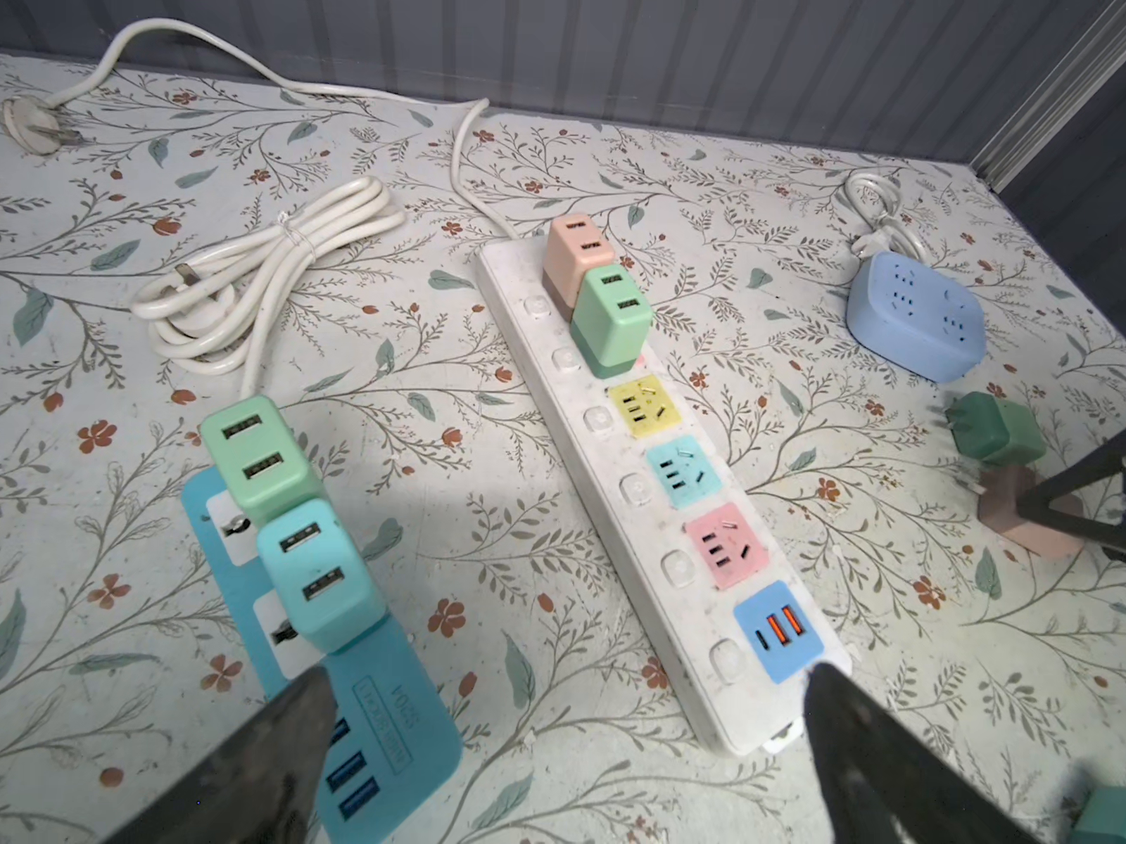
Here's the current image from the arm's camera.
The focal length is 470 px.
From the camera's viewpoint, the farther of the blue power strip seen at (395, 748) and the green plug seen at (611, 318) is the green plug.
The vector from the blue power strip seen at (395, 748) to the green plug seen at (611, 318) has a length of 8 inches.
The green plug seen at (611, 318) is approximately 2 inches in width.
